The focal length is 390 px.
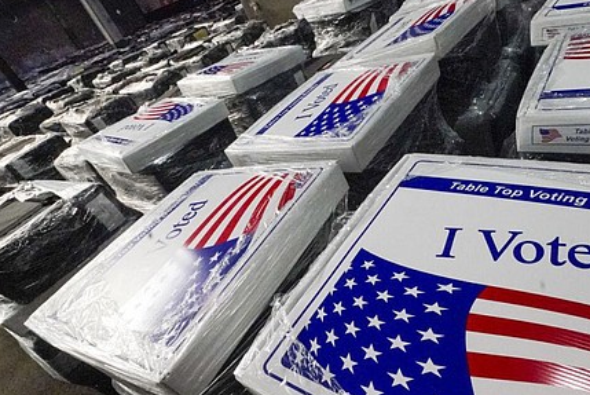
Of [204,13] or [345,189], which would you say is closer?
[345,189]

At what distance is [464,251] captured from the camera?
68 cm

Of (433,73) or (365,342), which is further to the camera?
(433,73)

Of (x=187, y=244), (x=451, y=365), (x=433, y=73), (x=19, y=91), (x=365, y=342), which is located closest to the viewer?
(x=451, y=365)

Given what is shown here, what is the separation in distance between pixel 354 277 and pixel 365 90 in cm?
80

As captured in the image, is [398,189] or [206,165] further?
[206,165]

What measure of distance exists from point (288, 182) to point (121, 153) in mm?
927

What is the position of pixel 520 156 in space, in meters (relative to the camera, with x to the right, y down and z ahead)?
(0.61, -0.11, 0.98)

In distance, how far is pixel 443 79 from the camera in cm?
152

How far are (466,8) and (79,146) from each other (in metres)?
1.88

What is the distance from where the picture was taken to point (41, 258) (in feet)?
5.42

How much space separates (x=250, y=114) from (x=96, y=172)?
2.72 feet

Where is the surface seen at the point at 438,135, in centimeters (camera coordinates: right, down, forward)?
(53, -22, 139)

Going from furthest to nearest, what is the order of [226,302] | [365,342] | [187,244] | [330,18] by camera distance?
1. [330,18]
2. [187,244]
3. [226,302]
4. [365,342]

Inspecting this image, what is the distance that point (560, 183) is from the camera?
726mm

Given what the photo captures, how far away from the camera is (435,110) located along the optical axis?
4.63 ft

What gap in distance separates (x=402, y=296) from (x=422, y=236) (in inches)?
6.1

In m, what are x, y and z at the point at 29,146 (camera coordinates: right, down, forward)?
(-1.85, -0.32, 3.30)

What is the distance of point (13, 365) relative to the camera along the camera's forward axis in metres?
3.05

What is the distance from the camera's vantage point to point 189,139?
1913 mm

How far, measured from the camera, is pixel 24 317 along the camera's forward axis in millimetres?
1666

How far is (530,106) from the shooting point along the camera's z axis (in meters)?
0.90

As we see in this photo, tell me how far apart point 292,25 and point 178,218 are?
283 cm
